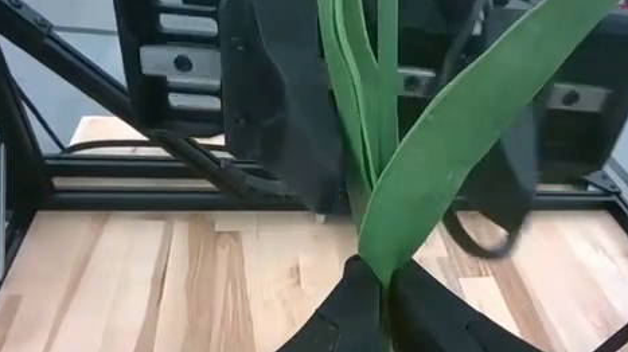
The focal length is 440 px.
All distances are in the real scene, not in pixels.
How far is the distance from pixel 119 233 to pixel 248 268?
143mm

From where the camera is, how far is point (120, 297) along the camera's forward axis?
0.41m

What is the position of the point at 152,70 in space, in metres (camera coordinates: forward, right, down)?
(0.152, -0.054, -0.035)

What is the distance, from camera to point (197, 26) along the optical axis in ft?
0.49

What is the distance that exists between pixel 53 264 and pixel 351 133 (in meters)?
0.43

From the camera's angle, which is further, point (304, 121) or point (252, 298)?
point (252, 298)

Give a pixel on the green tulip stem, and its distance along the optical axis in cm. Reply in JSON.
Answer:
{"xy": [383, 117], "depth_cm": 10.4}

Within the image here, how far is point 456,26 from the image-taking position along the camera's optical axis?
15.2 cm

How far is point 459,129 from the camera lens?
3.66 inches

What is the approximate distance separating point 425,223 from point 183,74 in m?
0.10

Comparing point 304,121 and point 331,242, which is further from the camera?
point 331,242

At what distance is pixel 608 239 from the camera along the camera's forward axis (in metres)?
0.54

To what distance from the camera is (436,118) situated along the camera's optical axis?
9.1 centimetres

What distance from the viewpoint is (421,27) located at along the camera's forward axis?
5.98 inches

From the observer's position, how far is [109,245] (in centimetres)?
45.6

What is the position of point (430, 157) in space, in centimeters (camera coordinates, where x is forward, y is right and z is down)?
(9.4, 2.6, -0.4)

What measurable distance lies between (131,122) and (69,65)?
69 mm

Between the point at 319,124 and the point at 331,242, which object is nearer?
the point at 319,124
